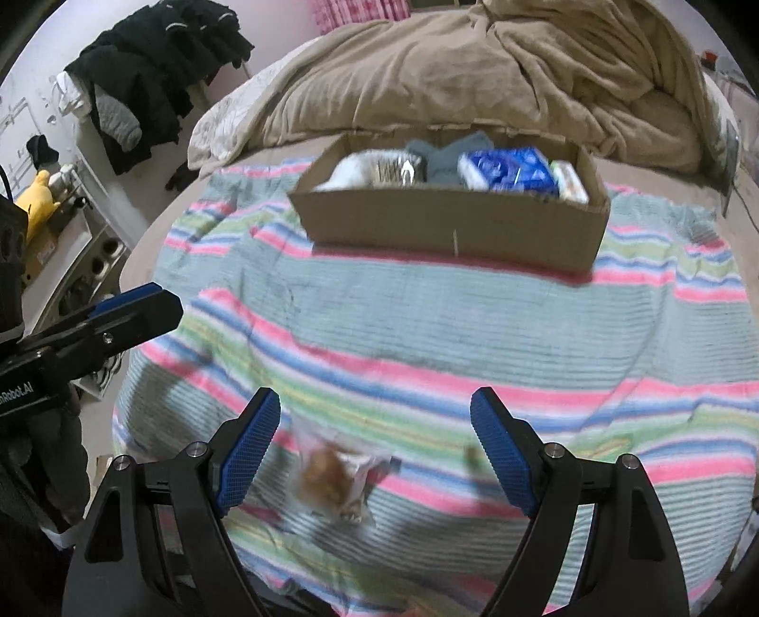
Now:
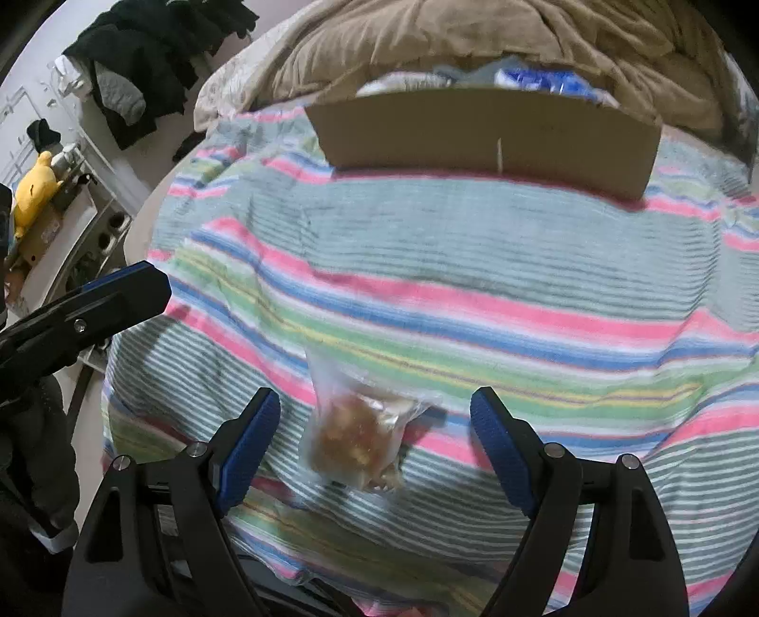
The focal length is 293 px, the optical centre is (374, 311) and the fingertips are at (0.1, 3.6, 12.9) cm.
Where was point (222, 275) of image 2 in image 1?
[220, 341]
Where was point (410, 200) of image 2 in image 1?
[375, 286]
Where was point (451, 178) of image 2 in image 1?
[412, 262]
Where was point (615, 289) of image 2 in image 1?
[548, 364]
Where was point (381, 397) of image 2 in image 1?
[346, 452]
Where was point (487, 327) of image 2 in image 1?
[433, 396]
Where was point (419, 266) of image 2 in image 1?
[380, 347]
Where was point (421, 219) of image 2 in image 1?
[383, 305]
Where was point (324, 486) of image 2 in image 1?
[305, 514]
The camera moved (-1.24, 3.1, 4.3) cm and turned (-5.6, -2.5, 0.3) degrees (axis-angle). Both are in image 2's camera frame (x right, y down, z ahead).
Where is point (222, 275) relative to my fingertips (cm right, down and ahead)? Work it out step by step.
Match in image 1: (220, 341)
Lens distortion: too large to triangulate
Depth by eye ≈ 19.3 cm
Right of the camera ≈ -11.1 cm
Down from the camera ≈ -2.7 cm
From the fingertips = (right, down, depth) − fingertips = (-11.1, -2.7, 19.3) − (0.1, 3.6, 12.9) = (-11.2, -6.3, 6.4) cm
Is that point where the fingertips would close? no
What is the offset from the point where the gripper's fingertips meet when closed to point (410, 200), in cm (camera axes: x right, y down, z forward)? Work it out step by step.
Match in image 1: (375, 286)
Lens distortion: too large to triangulate
Depth by eye ≈ 18.6 cm
Right of the camera ≈ 2.4 cm
Down from the camera ≈ -7.5 cm
From the fingertips = (right, down, depth) − fingertips = (2.4, -7.5, 18.6) − (0.1, 3.6, 12.9) = (2.3, -11.1, 5.7) cm
Is that point where the fingertips would close? no
